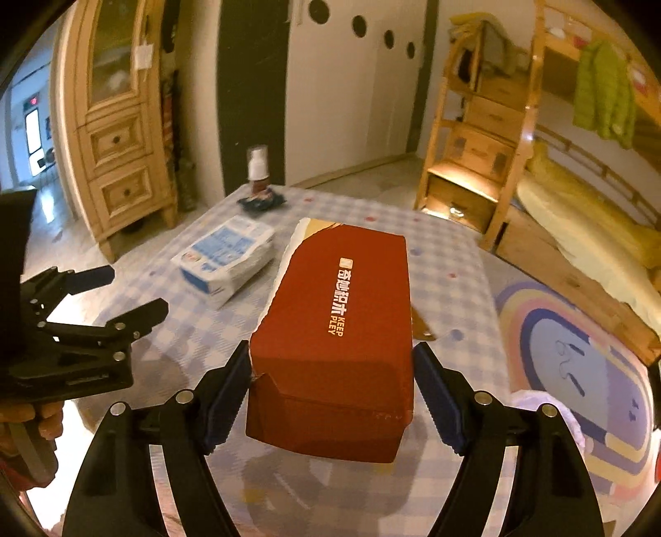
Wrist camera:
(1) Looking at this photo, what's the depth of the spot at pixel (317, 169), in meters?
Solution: 1.479 meters
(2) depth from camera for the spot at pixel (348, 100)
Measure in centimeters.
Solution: 130.8 centimeters
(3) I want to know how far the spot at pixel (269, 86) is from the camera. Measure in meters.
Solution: 0.887 meters
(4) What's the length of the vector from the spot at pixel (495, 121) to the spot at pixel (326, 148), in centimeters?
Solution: 123.0 centimeters
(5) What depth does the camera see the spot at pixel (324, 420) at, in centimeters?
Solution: 9.7 centimeters
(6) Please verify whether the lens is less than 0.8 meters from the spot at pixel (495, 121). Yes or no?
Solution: no
